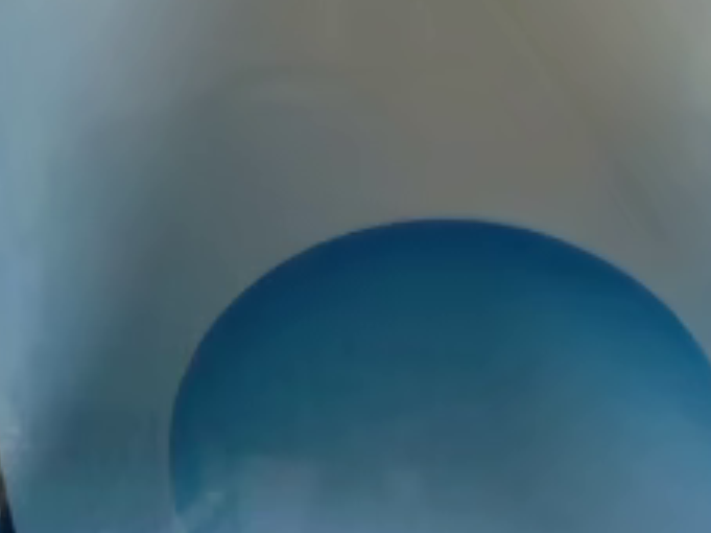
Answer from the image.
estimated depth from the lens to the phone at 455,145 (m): 0.069
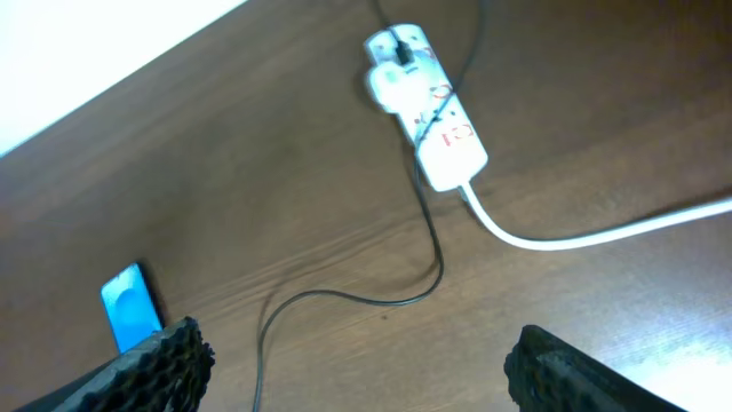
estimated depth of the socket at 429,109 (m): 0.414
